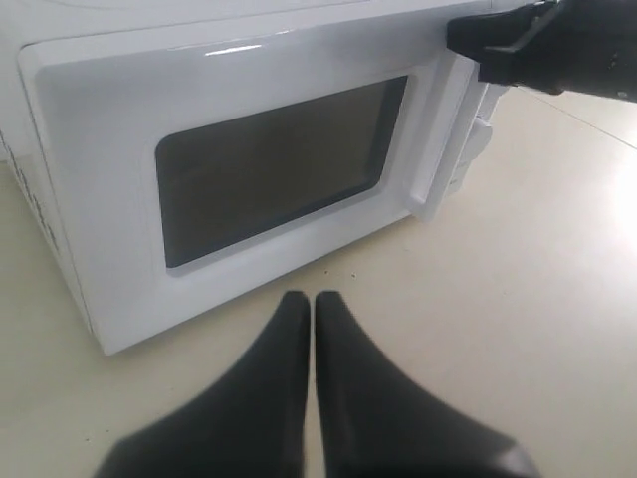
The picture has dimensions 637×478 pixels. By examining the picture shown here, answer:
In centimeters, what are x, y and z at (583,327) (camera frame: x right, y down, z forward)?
(26.1, 10.8, 48.4)

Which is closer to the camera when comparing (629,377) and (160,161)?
(160,161)

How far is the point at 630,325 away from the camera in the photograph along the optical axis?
0.49 metres

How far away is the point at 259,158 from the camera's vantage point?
1.146ft

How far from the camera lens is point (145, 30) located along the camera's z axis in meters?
0.26

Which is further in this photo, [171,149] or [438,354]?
[438,354]

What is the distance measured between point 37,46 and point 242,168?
144 mm

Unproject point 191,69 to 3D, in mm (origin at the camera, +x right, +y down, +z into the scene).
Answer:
(-67, -79, 265)

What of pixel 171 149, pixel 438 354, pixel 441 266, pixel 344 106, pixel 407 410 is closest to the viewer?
pixel 407 410

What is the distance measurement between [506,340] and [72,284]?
1.256 ft

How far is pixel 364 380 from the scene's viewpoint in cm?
7.4

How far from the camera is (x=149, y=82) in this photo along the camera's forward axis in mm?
257

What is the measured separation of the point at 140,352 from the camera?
41.1cm

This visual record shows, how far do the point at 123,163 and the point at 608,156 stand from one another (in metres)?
0.72

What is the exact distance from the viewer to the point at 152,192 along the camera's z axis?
30.5cm

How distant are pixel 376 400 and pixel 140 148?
0.811 feet

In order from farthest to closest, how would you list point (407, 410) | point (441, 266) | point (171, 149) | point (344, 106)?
1. point (441, 266)
2. point (344, 106)
3. point (171, 149)
4. point (407, 410)

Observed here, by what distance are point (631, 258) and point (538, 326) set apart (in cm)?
18.2

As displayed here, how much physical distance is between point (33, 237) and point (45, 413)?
199mm

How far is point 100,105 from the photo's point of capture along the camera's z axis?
25.1 cm

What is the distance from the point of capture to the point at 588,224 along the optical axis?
0.61 meters

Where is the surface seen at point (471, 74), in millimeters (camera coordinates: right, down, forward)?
(124, -114, 394)

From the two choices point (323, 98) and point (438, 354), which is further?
point (438, 354)
